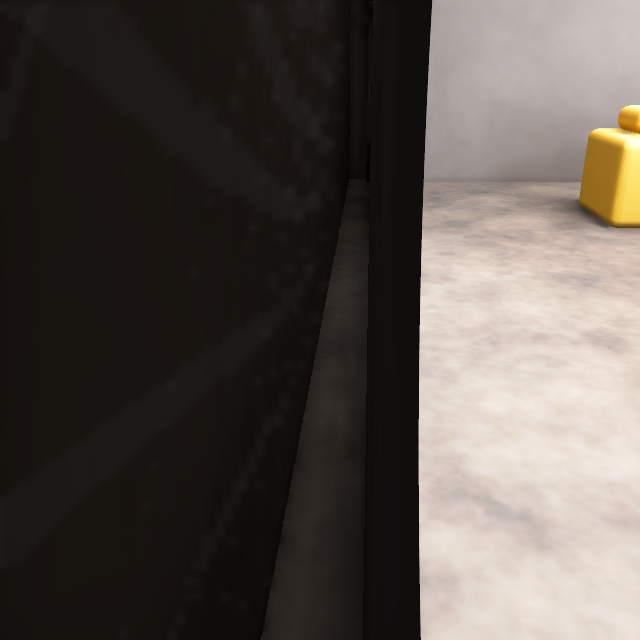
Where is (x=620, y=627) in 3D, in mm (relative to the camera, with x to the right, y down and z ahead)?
(359, 368, 734)

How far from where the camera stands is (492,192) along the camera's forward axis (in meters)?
3.179

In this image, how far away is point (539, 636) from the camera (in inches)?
28.49

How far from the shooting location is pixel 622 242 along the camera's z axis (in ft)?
7.473

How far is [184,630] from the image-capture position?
0.411m

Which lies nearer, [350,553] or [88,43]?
[88,43]

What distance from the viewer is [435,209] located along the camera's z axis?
2.830 meters

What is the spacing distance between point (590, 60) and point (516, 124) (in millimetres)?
464

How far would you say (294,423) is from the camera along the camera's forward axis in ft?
3.381

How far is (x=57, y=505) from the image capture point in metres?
0.238

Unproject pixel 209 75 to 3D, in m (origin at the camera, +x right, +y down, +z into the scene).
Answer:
(-0.081, -0.179, 0.450)

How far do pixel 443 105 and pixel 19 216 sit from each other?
11.128 feet

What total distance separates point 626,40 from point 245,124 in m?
3.269

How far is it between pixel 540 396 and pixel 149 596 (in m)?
1.049

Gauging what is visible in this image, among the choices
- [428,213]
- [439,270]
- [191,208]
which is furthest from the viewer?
[428,213]

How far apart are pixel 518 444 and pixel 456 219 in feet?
5.597

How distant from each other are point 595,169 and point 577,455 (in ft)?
6.316

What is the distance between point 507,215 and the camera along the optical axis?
2701mm

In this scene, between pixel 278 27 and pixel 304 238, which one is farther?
pixel 304 238

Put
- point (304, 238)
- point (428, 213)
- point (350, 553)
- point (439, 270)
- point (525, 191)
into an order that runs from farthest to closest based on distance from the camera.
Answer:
point (525, 191)
point (428, 213)
point (439, 270)
point (304, 238)
point (350, 553)

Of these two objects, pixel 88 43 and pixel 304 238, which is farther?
pixel 304 238

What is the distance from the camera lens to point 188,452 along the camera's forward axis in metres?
0.413

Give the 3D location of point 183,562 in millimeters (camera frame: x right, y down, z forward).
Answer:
(-90, 161, 406)
